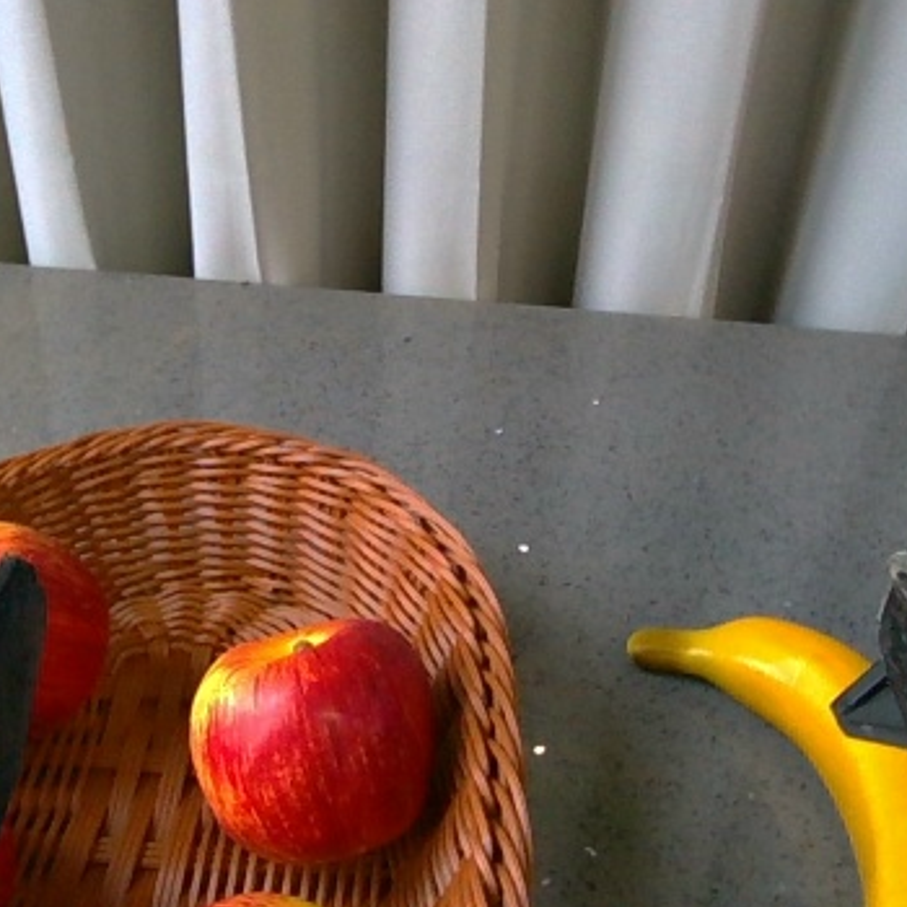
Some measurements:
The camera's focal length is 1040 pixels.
**Question:** What is the lateral distance, with direction, from the gripper tips to the basket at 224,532?
**Answer:** 0.065 metres left

**Question:** Determine how far the end effector tips are from the banana.
**Answer:** 0.329 metres

**Question:** Is the gap between the fingertips and the apple at 312,726 smaller than 0.1 metres?
**Answer:** no

**Question:** Give the along-axis distance from the fingertip plane to the basket.
**Answer:** 0.266 metres

